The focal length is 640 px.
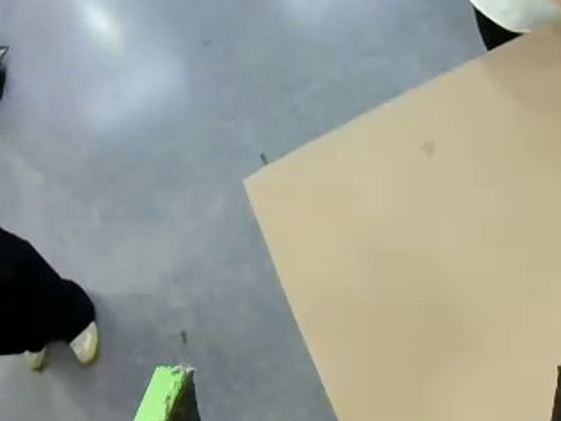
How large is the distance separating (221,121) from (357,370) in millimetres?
1538

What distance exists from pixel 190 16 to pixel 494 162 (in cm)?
193.5

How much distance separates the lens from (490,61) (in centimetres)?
88.2

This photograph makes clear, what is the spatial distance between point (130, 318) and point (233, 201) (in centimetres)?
49.2

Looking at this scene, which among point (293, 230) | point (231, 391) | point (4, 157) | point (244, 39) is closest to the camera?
point (293, 230)

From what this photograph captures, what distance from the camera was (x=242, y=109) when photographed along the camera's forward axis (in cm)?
217.5

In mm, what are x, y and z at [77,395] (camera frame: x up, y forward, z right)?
(-579, 1932, -657)

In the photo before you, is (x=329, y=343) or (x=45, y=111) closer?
(x=329, y=343)

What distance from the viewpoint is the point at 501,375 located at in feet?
2.281

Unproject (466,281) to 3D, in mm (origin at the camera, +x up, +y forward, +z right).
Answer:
(-88, 761, 225)

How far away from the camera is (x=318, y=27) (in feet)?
7.298

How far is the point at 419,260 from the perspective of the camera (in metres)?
0.795

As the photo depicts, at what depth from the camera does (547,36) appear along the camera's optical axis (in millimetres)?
866

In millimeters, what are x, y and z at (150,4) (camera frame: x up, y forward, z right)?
(866, 2626, -574)

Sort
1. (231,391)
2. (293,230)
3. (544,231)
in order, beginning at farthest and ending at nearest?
(231,391) > (293,230) > (544,231)

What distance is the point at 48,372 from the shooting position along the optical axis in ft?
6.588

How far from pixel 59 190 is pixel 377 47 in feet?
4.152

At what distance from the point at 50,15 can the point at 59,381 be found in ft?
5.831

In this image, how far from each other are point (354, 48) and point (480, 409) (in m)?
1.636

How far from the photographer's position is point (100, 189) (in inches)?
88.92

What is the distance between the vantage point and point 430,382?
2.373 feet

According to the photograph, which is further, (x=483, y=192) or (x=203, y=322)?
(x=203, y=322)

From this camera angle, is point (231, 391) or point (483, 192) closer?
point (483, 192)
